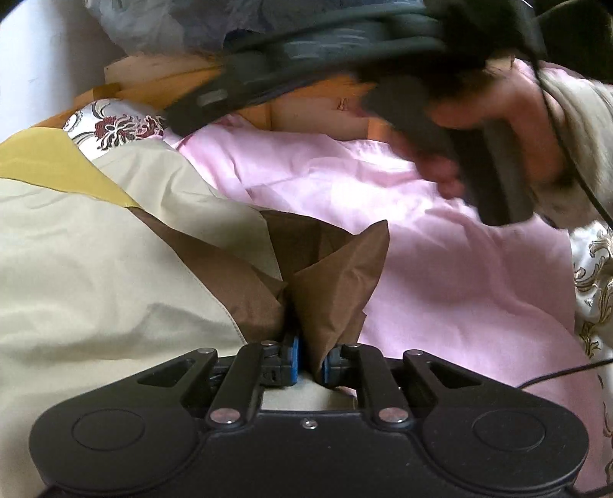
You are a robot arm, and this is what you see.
**what is the distance from camera to pixel [155, 123] minus the distance to the pink sheet near [441, 268]
(1) 21 mm (2) 41 mm (3) 80 mm**
3

**At what distance from the camera does pixel [538, 384] appear?
(1) 497 mm (2) 272 mm (3) 149 mm (4) 82 mm**
3

**What's the depth of pixel [546, 367] in this frame?
(1) 55 mm (2) 158 mm (3) 267 mm (4) 93 mm**
2

**Could you estimate how far pixel [290, 103] is from the camera?
(1) 357 mm (2) 112 mm (3) 635 mm (4) 200 mm**
1

**Looking at this photo, what's the depth of pixel [480, 393]?
(1) 63 mm (2) 101 mm**
1

**Checking: how far is pixel [414, 367] from my camera right now?
(1) 84 mm (2) 137 mm**
1

**Say how far the pink sheet near [441, 268] is from pixel [414, 367].
(1) 163 mm (2) 361 mm (3) 537 mm (4) 242 mm**
1

**What is the depth value of pixel [433, 337]?
(1) 189 mm (2) 97 mm**
1

